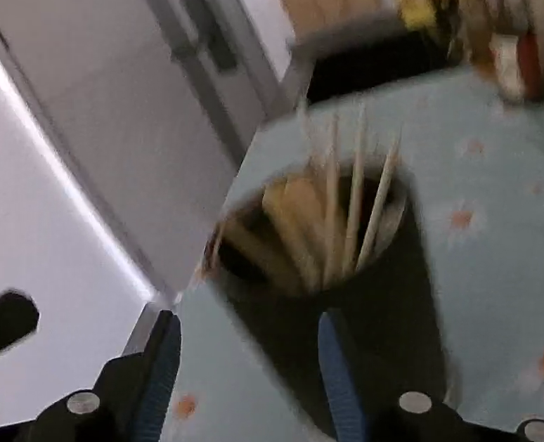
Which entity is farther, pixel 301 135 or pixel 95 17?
pixel 95 17

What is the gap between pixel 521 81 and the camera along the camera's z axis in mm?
474

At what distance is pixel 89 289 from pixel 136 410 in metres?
1.76

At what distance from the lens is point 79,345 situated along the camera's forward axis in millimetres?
1548

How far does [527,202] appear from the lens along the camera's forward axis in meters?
0.37

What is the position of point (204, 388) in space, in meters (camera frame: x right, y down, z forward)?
(-0.057, 0.146, 0.352)

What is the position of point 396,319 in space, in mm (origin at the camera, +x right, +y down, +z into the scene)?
(55, 43, 183)

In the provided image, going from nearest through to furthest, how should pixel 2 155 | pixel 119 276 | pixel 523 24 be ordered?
1. pixel 523 24
2. pixel 2 155
3. pixel 119 276

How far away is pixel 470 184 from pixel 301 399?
315mm

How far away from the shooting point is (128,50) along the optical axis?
126.6cm

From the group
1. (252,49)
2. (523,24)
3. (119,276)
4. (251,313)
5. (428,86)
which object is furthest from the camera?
(119,276)

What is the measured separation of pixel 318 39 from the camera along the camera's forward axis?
1.10m

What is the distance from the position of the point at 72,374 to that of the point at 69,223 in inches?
24.07

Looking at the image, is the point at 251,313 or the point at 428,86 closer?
the point at 251,313

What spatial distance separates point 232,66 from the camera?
1.25 m

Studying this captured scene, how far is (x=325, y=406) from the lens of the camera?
0.21 meters

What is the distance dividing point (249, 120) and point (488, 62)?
34.60 inches

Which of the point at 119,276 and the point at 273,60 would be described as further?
the point at 119,276

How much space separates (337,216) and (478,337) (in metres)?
0.15

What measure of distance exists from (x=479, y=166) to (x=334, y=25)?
800 millimetres

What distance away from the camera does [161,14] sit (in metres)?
1.18

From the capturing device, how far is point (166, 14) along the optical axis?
3.845 ft

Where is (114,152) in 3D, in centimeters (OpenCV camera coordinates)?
(-58.3, -25.4, 152.4)
